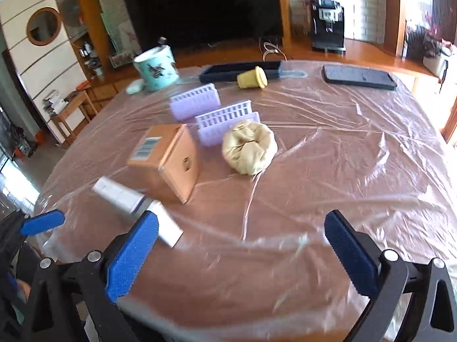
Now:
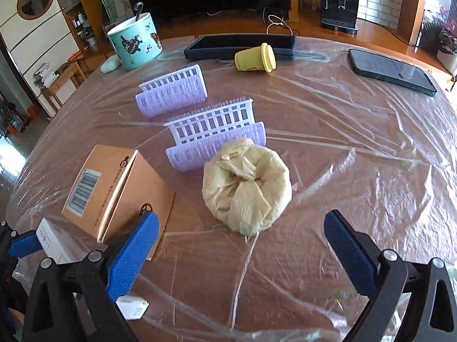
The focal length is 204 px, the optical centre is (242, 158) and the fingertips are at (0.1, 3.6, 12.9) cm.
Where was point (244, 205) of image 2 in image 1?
[248, 153]
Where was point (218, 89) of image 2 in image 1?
[226, 101]
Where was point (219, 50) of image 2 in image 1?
[225, 74]
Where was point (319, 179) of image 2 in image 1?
[297, 145]
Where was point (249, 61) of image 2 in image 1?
[247, 81]
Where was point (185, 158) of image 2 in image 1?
[209, 137]
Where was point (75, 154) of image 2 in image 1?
[115, 149]
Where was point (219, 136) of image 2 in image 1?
[231, 122]
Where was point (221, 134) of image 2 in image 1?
[232, 121]
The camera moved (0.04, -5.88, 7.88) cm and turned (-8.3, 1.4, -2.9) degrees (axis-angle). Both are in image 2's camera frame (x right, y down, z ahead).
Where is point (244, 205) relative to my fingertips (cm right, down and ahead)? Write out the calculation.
Same point in image 1: (248, 153)
Lens distortion: small
With the camera's turn undone = (248, 153) rotated by (8.3, -1.4, 2.9) degrees = (244, 123)
Parallax in y = 123 - 205 = -82 px
Pixels from centre = 123 - 158 = -35 px
Depth = (focal length * move down - pixels from centre * move ahead) / parallax = (204 * (-5.88) - (-35) * 7.88) / (-82) = (-1199.52 - (-275.8)) / (-82) = -923.72 / (-82) = 11.3 cm
Right of the camera = (x - centre x) * depth / focal length = (244 - 242) * 11.3 / 204 = 0.1 cm
Down from the camera = (y - centre y) * depth / focal length = (205 - 158) * 11.3 / 204 = 2.6 cm
From the fingertips = (right, down, depth) - fingertips = (0.1, 2.6, 11.3) - (0.1, 3.6, 12.9) = (0.0, -1.0, -1.6) cm
Between the fingers? maybe
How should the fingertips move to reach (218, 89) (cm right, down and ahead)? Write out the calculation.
Same point in image 1: (226, 101)
Lens distortion: small
With the camera's turn undone = (226, 101) rotated by (8.3, -1.4, 2.9) degrees = (224, 66)
Parallax in y = 66 - 89 = -23 px
Pixels from centre = 66 - 158 = -92 px
Depth = (focal length * move down - pixels from centre * move ahead) / parallax = (204 * (-5.88) - (-92) * 7.88) / (-23) = (-1199.52 - (-724.96)) / (-23) = -474.56 / (-23) = 20.6 cm
Right of the camera ≈ -2.6 cm
Down from the camera ≈ -7.3 cm
From the fingertips = (right, down, depth) - fingertips = (-2.6, -7.3, 20.6) - (0.1, 3.6, 12.9) = (-2.7, -10.9, 7.7) cm
Between the fingers? no
